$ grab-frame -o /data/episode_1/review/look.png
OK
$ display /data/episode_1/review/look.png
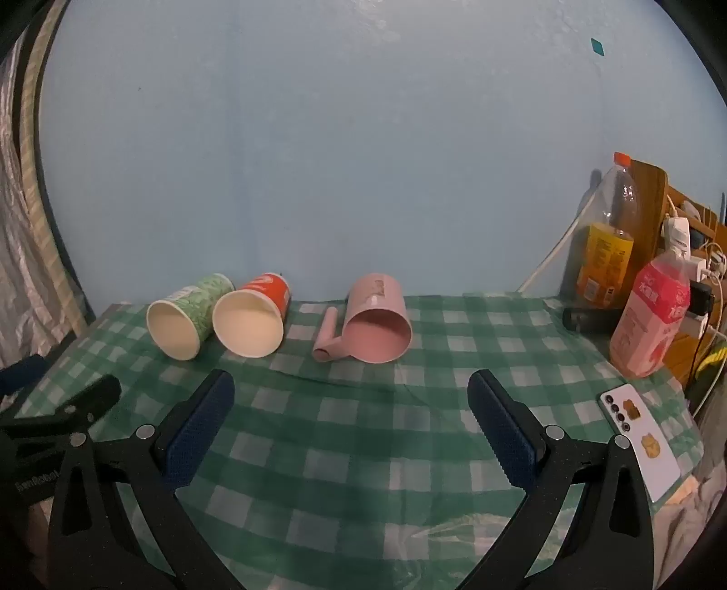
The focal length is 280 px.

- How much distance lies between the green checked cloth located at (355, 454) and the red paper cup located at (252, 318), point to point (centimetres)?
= 23.4
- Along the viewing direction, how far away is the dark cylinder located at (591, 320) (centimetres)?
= 30.1
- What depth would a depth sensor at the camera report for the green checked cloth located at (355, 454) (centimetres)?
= 21.0
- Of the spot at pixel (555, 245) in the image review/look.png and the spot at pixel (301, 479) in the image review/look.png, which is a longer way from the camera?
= spot at pixel (555, 245) in the image review/look.png
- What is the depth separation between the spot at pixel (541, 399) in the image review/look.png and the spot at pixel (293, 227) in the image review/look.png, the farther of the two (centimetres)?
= 14.1
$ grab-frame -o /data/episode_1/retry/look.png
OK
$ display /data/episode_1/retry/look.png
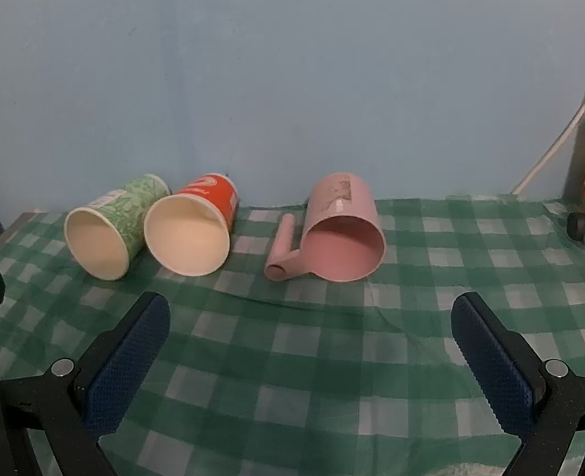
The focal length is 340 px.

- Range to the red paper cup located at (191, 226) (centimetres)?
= 38.1
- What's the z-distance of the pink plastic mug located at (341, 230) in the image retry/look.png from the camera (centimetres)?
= 36.0
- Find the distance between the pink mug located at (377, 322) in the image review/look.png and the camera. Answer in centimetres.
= 35.8
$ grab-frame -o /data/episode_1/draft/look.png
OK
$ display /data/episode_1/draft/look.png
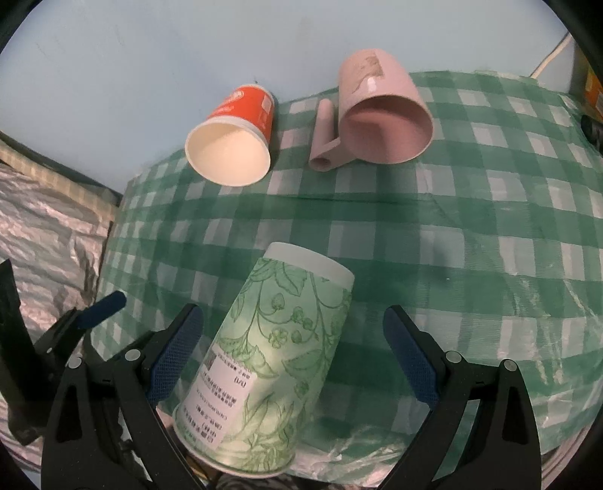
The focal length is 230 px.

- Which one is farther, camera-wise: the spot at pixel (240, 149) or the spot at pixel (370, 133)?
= spot at pixel (240, 149)
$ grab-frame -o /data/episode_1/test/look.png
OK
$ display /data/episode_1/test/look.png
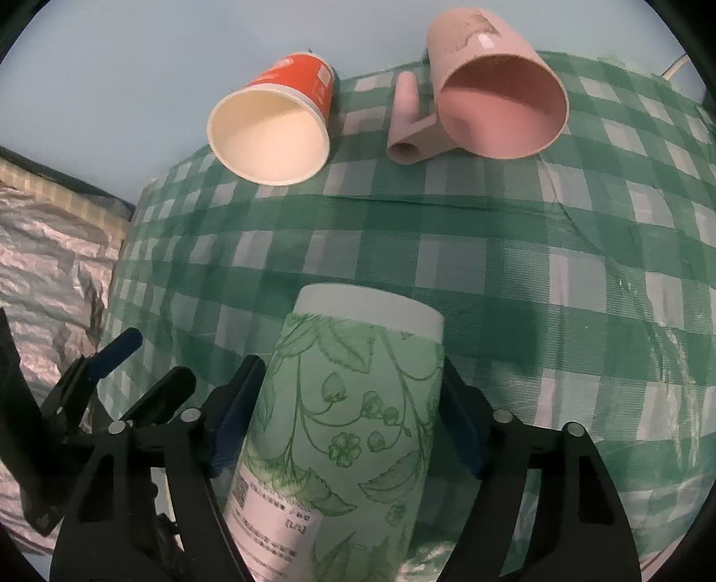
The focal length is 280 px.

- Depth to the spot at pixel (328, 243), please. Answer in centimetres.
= 16.9
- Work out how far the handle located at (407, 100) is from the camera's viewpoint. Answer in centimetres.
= 15.4
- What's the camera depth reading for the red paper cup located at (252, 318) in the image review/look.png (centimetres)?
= 36.8
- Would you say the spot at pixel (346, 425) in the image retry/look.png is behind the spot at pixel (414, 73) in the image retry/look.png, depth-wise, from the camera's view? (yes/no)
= No.
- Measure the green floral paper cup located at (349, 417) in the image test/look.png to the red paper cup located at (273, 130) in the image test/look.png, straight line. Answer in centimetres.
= 22.7
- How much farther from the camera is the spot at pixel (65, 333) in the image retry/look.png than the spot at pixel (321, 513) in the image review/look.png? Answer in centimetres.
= 10.4
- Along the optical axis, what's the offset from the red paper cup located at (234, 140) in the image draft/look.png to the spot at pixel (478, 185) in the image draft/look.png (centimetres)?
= -11.9
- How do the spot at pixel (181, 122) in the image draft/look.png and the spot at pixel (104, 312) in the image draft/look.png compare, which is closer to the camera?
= spot at pixel (104, 312) in the image draft/look.png
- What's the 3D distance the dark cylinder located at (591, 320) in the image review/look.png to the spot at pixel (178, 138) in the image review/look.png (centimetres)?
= 66.2
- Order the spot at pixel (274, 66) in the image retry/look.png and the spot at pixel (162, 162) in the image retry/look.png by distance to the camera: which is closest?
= spot at pixel (274, 66) in the image retry/look.png
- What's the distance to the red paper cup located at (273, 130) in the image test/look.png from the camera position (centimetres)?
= 20.3
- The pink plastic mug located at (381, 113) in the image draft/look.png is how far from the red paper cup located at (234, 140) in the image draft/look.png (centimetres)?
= 17.1
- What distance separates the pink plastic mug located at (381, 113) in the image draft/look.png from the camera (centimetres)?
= 18.8
